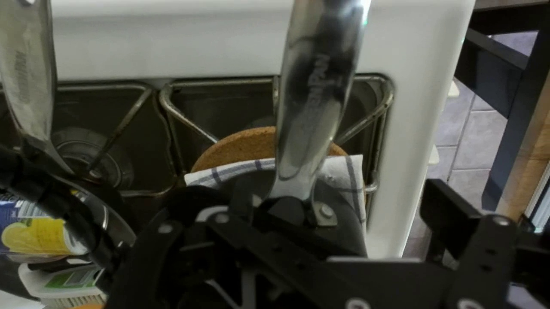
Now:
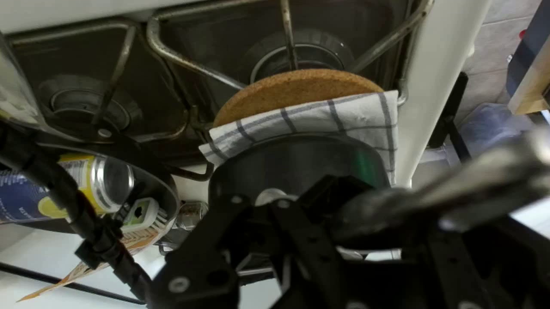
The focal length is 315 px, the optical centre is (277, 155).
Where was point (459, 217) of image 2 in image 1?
on the gripper
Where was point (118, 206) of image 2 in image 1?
[82, 247]
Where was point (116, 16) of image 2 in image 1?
[139, 80]
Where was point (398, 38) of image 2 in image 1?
[366, 124]
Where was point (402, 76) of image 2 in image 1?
[374, 168]
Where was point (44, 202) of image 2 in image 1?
[11, 228]
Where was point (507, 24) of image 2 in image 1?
[482, 174]
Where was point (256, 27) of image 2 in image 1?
[251, 108]
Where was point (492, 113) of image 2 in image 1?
hidden
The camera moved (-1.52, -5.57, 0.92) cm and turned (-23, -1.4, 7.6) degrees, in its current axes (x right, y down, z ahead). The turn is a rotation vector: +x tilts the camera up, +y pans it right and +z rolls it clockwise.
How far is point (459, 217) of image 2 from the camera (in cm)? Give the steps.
In image 1: it moves with the camera, so can't triangulate
Depth: about 9.6 cm
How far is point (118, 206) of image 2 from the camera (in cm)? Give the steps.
In image 1: (82, 247)
Lens distortion: small
With the camera's turn undone = (82, 247) rotated by (23, 1.4, -7.6) degrees = (106, 141)
Disparity in y = 141 - 206 = -65 px
Pixels from centre = 141 - 155 = -14 px
Depth = (focal length * move down - pixels from centre * move ahead) / disparity = (315 * (-5.57) - (-14) * 0.92) / (-65) = (-1754.55 - (-12.88)) / (-65) = -1741.67 / (-65) = 26.8 cm
